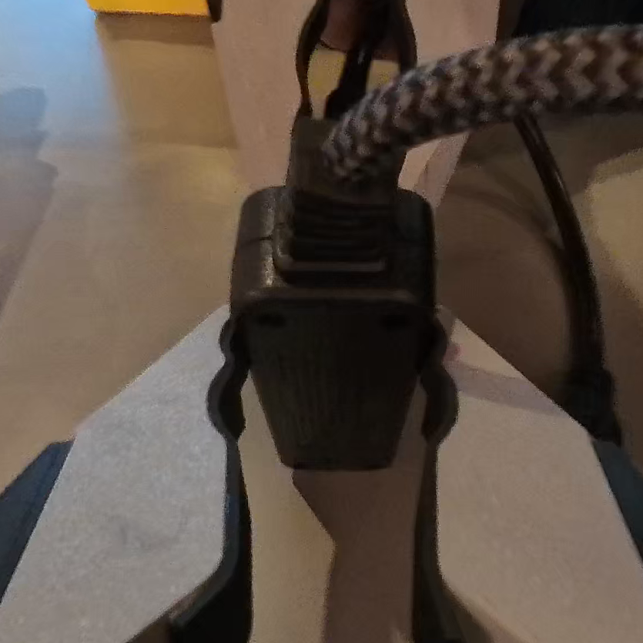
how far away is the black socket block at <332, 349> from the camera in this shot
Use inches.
About 4.4 in.
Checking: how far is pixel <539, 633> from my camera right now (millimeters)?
Estimated at 63 mm.
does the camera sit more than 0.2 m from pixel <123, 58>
Yes.
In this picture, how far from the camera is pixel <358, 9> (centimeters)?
Approximately 21.0 cm.
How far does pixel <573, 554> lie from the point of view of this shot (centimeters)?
7.3 cm, roughly.
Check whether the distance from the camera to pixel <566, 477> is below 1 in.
No.
